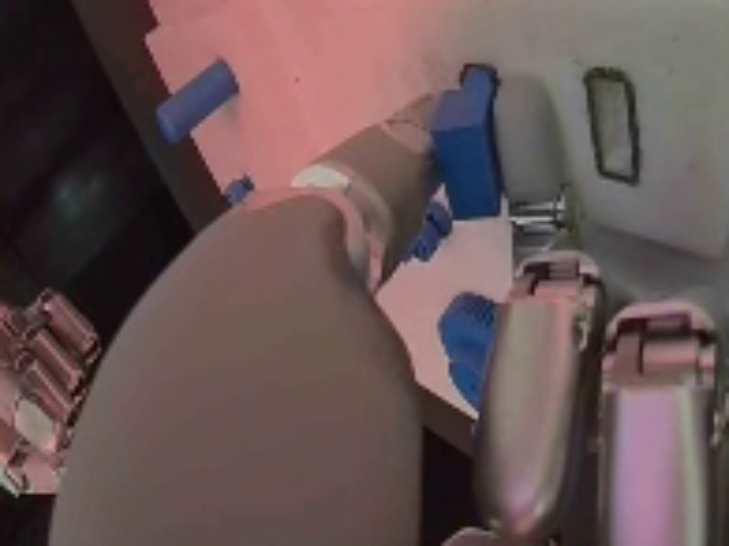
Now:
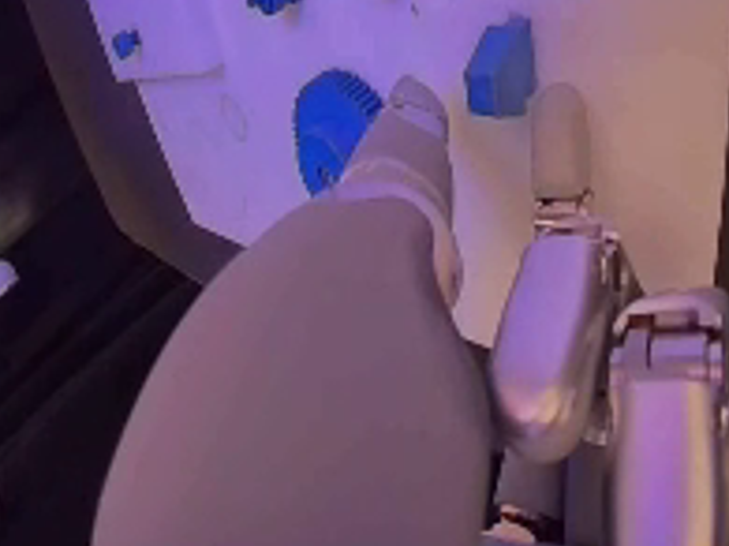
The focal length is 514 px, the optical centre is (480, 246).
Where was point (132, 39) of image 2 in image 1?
[246, 187]
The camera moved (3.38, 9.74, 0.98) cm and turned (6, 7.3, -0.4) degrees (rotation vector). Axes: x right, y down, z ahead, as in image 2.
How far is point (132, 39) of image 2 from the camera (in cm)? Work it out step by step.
Match in image 1: (246, 187)
Lens distortion: too large to triangulate
Depth ≈ 25.1 cm
